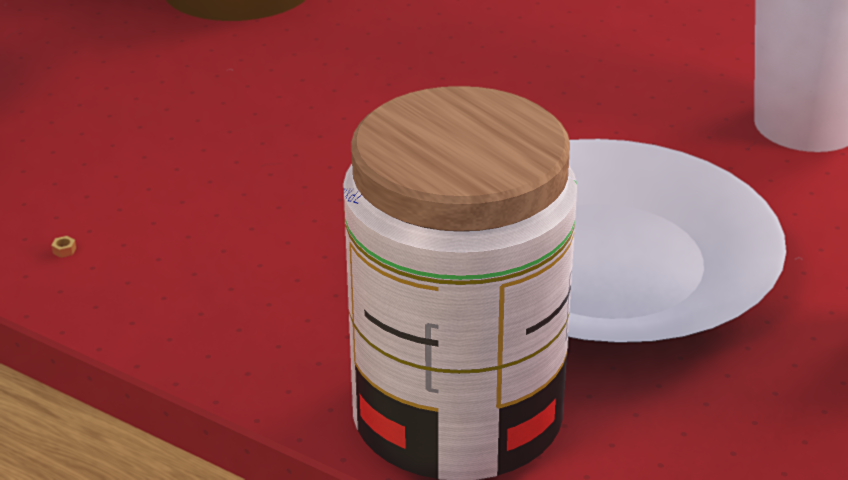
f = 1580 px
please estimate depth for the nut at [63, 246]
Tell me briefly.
The nut at [63, 246] appears at a camera distance of 29.6 inches.
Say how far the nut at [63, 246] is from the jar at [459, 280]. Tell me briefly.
Going straight from the nut at [63, 246] to the jar at [459, 280] covers 10.6 inches.
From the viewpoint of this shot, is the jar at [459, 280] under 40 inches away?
yes
